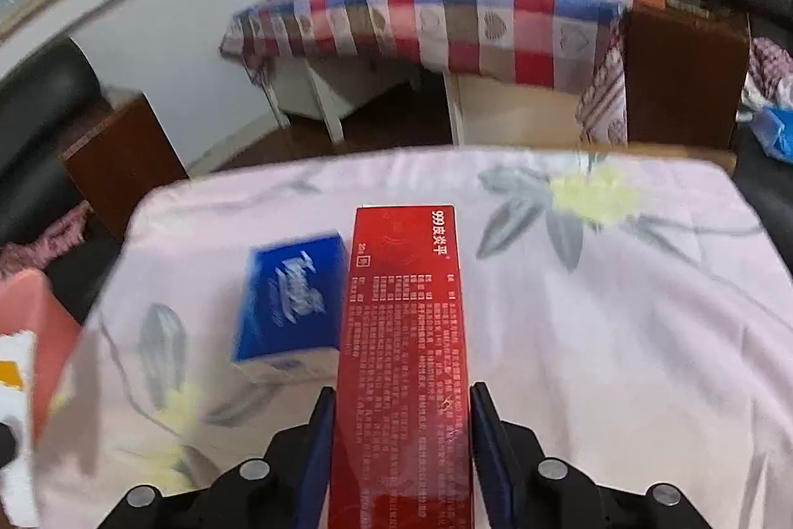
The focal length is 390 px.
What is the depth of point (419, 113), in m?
1.309
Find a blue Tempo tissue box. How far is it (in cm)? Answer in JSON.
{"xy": [290, 307], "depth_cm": 18.0}
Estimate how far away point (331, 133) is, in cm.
126.4
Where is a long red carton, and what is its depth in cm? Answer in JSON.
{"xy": [408, 384], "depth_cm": 11.2}
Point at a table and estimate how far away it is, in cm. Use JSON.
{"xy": [700, 341], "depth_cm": 14.7}
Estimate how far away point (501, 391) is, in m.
0.163
